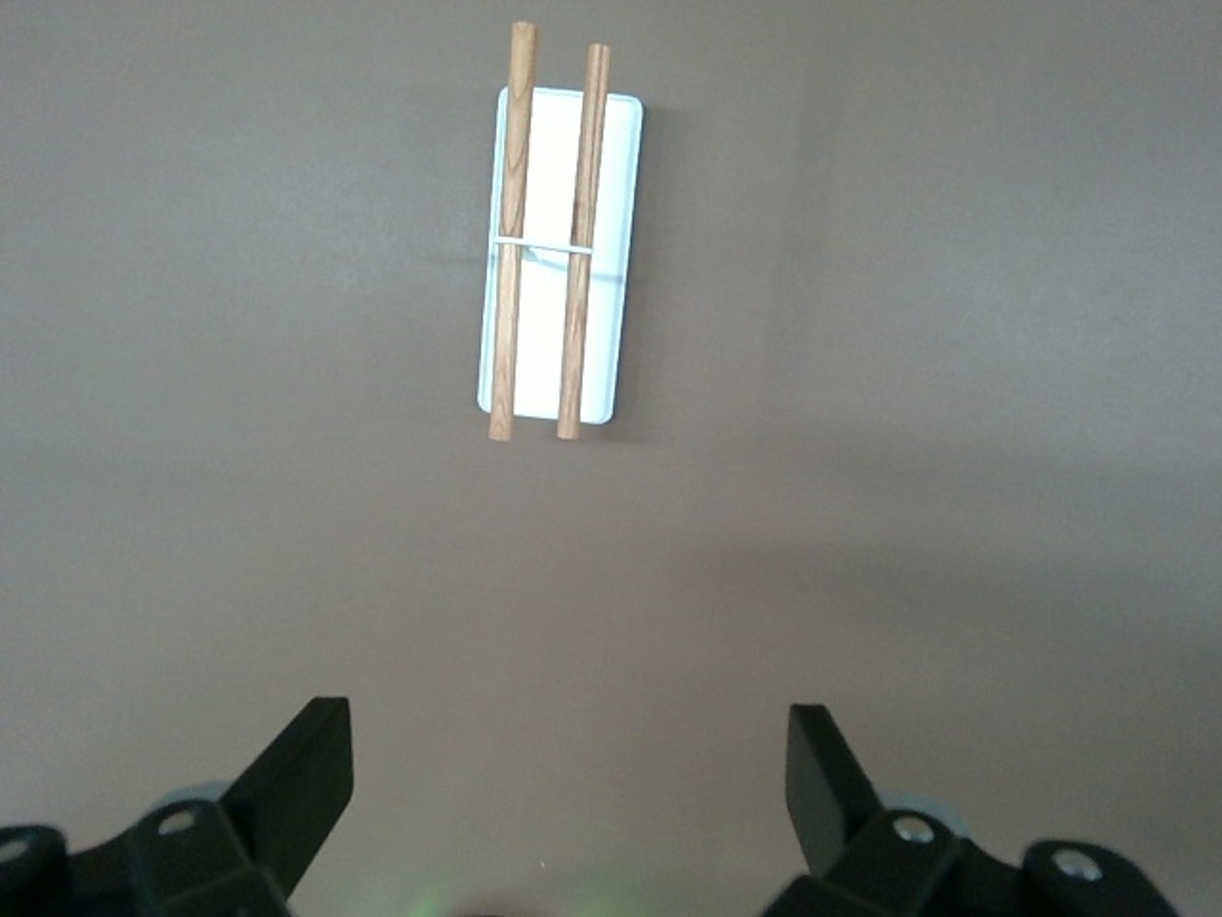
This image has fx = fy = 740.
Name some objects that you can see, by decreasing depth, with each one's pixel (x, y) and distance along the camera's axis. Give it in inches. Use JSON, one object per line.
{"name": "white rectangular tray", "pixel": [556, 113], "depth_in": 21.2}
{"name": "wooden stick", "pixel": [594, 96], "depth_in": 17.5}
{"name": "wooden stick", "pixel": [524, 35], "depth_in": 16.4}

